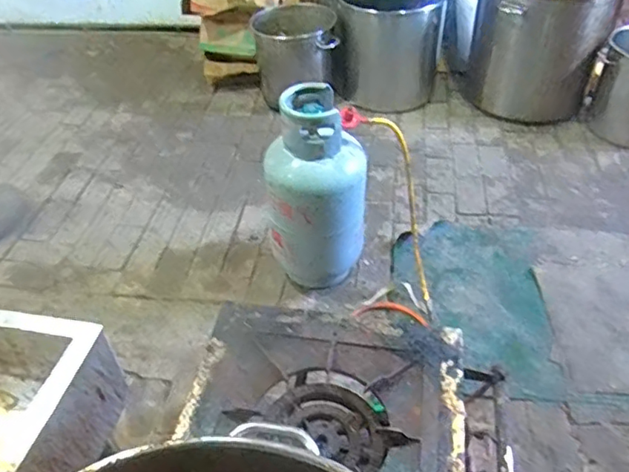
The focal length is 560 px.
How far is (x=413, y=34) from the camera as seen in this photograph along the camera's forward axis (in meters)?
2.598

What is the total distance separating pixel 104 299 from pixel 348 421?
111.8 centimetres

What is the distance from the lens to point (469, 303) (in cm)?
191.1

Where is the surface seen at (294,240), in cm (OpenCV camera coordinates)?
(-6.5, 1.5, 177.7)

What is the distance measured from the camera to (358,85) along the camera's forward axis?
2829 mm

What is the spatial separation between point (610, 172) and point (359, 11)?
1337 mm

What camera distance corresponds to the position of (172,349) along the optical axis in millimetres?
1820

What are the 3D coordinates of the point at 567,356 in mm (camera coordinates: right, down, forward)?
(792, 378, 1759)

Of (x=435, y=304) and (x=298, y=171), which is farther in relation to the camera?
(x=435, y=304)

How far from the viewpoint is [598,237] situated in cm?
212.8

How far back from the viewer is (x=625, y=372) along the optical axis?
170.2 centimetres

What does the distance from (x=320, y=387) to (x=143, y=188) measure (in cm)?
152.3

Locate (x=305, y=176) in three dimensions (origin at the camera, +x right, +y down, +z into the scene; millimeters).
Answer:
(-27, -177, 1659)

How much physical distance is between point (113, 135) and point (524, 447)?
220.7 cm

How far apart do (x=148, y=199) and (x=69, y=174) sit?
47.8 centimetres

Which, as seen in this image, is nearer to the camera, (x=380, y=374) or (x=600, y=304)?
(x=380, y=374)

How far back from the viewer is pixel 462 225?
219.2 cm

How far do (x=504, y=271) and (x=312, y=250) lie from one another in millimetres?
736

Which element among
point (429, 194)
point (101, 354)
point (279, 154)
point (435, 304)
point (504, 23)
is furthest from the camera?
point (504, 23)

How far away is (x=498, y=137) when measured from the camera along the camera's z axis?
264.0 centimetres

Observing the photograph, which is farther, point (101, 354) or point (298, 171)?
point (298, 171)

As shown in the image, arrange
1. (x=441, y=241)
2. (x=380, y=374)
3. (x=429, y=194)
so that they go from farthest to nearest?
(x=429, y=194) → (x=441, y=241) → (x=380, y=374)

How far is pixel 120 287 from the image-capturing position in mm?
2022
